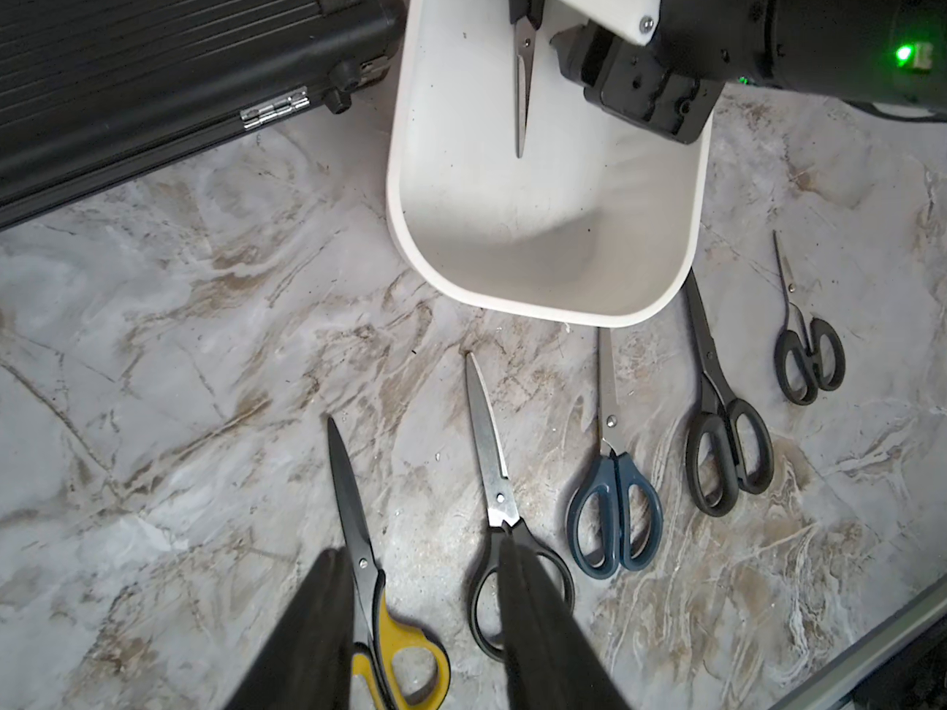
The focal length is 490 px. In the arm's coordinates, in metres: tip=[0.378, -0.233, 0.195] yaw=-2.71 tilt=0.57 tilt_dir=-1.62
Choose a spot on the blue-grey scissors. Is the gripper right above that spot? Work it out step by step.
Blue-grey scissors: at (615, 474)
Where the gripper would land: (336, 398)
Offset right in the image: about 0.169 m
Offset up in the image: about -0.052 m
Image right, in the arm's axes = (cos(yaw), sin(yaw)) = (cos(-2.71), sin(-2.71)) = (-0.908, -0.418)
Image up, in the arm's axes = (-sin(yaw), cos(yaw)) = (0.418, -0.908)
Move = offset right * image right + offset up * image up = 0.169 * (-0.908, -0.418) + (-0.052) * (0.418, -0.908) = (-0.175, -0.023) m
Target = tip + move = (0.378, -0.233) + (-0.175, -0.023) = (0.203, -0.256) m
Distance to move = sqrt((-0.175)^2 + (-0.023)^2) = 0.177 m
Lined up (within 0.02 m)? 0.177 >= 0.02, so no
